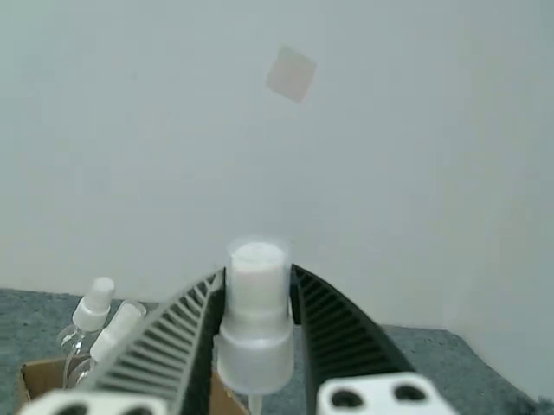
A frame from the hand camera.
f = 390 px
### In this picture, how far from the camera is the pale square?
0.525 m

### Tell me the width of the pale square in the real world.
0.058 m

